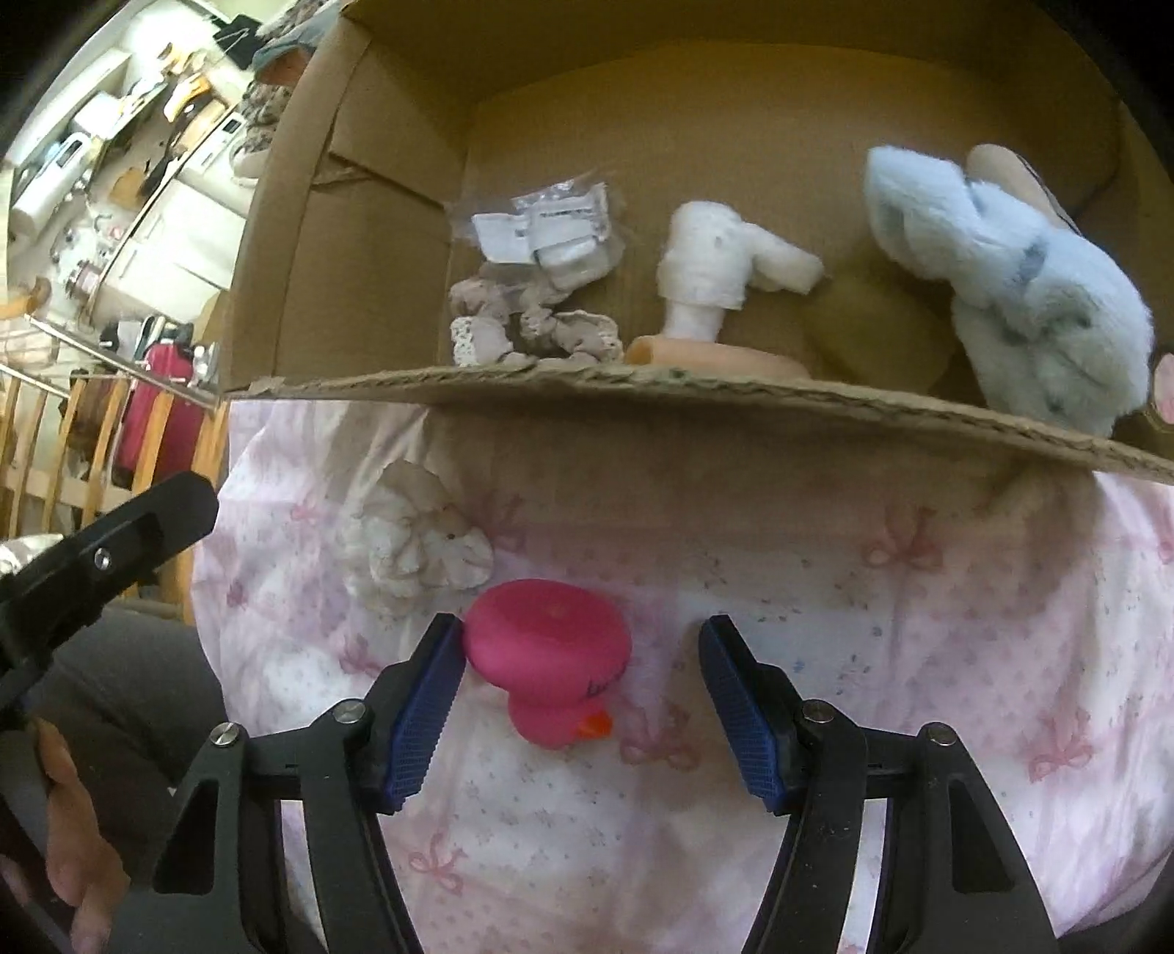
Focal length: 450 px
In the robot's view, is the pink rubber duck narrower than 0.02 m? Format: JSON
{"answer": false}
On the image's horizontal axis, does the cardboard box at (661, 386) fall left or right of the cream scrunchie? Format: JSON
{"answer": "right"}
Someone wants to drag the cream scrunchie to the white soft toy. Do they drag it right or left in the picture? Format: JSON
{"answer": "right"}
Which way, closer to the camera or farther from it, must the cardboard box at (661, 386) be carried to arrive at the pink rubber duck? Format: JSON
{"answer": "farther"}
